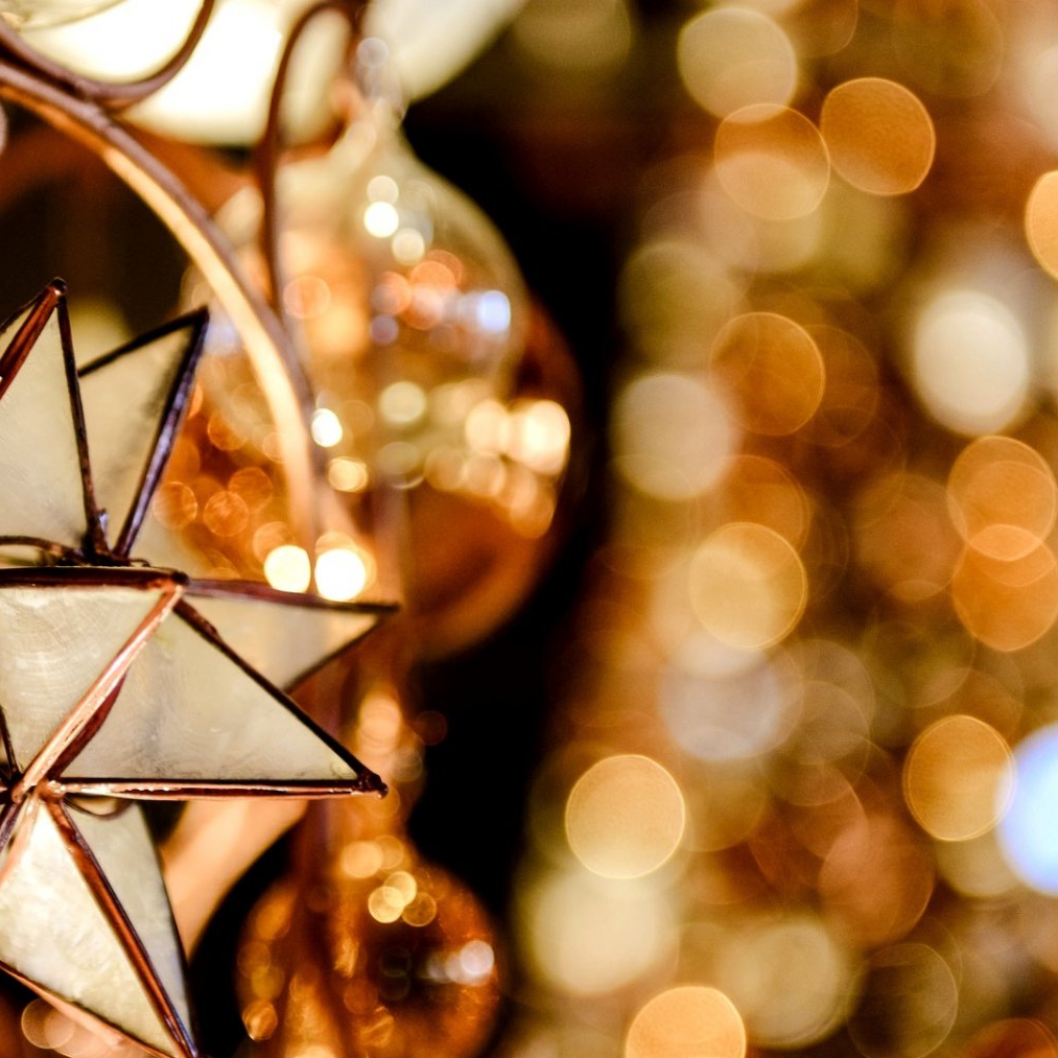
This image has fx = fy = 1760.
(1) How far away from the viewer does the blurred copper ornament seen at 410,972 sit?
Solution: approximately 14.7 inches
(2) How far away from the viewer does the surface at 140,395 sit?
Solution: approximately 10.1 inches
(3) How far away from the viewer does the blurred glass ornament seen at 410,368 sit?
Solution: approximately 15.1 inches
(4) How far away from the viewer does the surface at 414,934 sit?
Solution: approximately 14.8 inches
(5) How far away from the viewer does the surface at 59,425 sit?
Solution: approximately 9.3 inches
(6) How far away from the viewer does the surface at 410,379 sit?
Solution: approximately 15.2 inches
